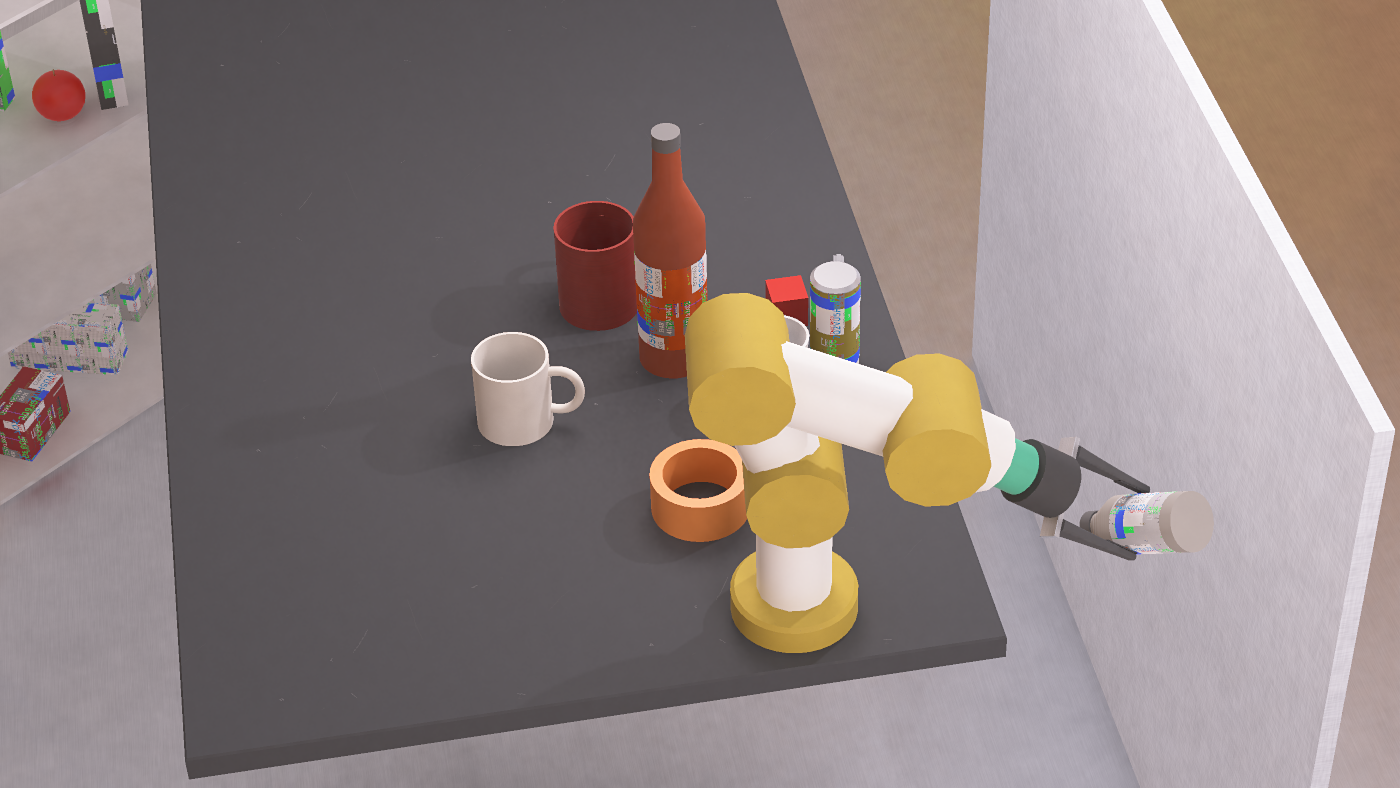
The estimated depth of pixel (789,539) from the camera is 266 centimetres.
Measured from the camera, the block at (789,297) is 310 centimetres away.
Of pixel (63,229) and pixel (780,353), the one in front from the camera's view is pixel (780,353).
The range from the camera to the bottle at (1154,522) is 268 centimetres.
